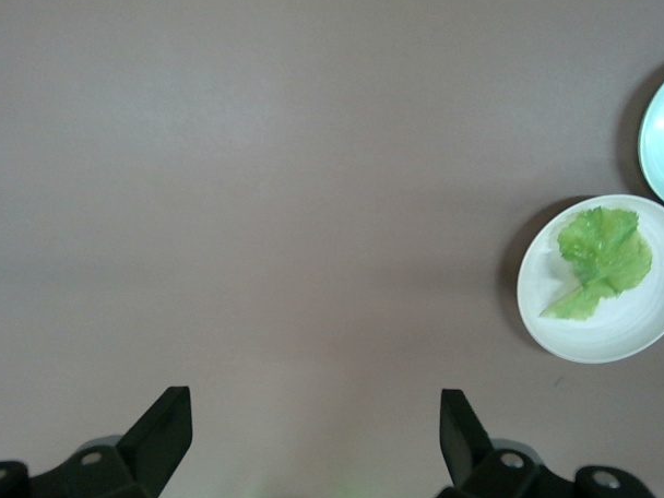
### Say the depth of the spot at pixel (35, 387). I need it in cm. Use a full sentence.
The camera's distance to the spot at pixel (35, 387) comes out to 61.5 cm.

### Judging from the image, how far is the spot at pixel (213, 487) from the spot at pixel (445, 99) (cm)? Use a full sentence.
The Euclidean distance from the spot at pixel (213, 487) to the spot at pixel (445, 99) measures 64.9 cm.

### Locate the lettuce with one point.
(601, 252)

